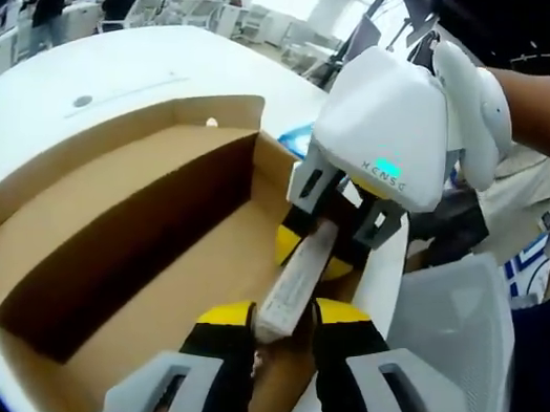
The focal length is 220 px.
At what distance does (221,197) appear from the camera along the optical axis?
8.97 inches

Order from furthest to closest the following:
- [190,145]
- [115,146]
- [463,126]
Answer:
[115,146] > [190,145] > [463,126]

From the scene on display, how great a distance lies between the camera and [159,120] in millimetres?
257

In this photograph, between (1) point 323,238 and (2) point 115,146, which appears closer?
(1) point 323,238

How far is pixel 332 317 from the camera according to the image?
0.085 m

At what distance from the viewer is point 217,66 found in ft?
1.649

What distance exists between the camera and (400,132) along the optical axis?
71 mm

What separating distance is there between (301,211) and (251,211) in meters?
0.101

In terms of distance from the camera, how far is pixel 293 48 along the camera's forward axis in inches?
80.19

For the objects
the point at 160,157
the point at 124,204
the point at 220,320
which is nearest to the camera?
the point at 220,320

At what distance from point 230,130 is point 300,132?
16.0 cm

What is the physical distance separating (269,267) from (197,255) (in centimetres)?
7.4

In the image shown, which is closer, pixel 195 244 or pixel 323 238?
pixel 323 238

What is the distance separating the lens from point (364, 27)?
601 millimetres

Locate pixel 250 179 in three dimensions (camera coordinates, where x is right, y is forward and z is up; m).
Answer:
(-0.028, 0.252, 0.030)

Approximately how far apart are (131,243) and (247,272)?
0.374 ft

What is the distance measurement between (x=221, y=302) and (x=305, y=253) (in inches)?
3.49

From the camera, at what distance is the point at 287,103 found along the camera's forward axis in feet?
1.636

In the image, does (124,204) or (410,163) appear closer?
(410,163)

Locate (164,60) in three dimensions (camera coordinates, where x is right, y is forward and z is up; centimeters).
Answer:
(-29.3, 43.0, 37.5)

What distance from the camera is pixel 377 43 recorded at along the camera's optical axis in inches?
30.75

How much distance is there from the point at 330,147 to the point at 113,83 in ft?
1.550

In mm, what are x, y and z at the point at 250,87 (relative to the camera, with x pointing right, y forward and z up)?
(-63, 481, 287)
